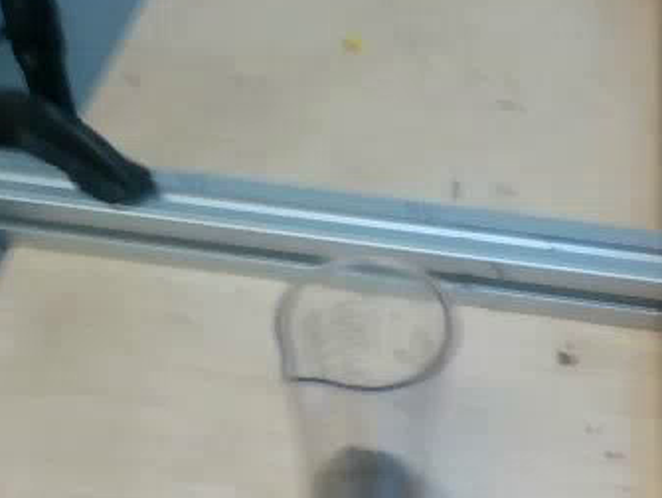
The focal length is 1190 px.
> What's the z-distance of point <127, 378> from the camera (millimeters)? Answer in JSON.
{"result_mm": 474}
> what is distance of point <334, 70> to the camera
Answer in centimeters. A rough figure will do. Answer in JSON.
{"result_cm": 61}
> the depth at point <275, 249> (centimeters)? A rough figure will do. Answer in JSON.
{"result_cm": 50}
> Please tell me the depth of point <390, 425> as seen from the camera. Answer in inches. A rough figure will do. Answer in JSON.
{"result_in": 14}
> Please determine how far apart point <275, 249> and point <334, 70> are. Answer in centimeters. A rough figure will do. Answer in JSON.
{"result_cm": 15}
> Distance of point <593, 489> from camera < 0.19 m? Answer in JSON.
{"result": false}
